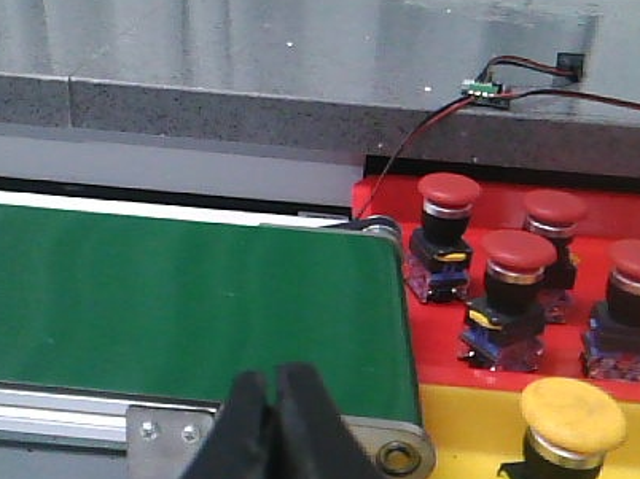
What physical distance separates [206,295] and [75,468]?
93 millimetres

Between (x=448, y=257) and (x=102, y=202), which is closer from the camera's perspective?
(x=448, y=257)

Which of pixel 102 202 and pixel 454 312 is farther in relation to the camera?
pixel 102 202

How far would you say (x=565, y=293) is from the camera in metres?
0.483

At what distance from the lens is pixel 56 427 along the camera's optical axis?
0.298 meters

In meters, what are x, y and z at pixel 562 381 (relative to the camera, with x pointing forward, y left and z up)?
(0.317, -0.094, -0.055)

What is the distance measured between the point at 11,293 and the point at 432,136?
1.066ft

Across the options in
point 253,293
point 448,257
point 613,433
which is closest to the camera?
point 613,433

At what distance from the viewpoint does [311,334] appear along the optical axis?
1.119 feet

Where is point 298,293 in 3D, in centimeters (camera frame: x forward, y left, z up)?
(37.0, 1.0, -2.5)

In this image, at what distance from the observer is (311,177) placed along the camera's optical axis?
602 millimetres

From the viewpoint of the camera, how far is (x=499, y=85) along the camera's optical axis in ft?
1.864

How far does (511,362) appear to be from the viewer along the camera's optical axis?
431 mm

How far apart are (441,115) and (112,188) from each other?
0.858ft

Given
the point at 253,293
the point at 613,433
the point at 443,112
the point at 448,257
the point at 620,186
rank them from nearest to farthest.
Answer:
the point at 613,433, the point at 253,293, the point at 448,257, the point at 443,112, the point at 620,186

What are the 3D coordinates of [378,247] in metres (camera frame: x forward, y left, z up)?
(0.415, -0.030, -0.004)

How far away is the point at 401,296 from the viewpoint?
37.9 cm

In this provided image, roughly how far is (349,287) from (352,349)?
0.162ft

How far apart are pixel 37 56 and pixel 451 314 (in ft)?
1.223

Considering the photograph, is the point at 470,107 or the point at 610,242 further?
the point at 610,242

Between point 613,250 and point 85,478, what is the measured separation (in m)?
0.281

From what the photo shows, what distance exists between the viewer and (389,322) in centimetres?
35.6

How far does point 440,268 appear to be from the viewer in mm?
489
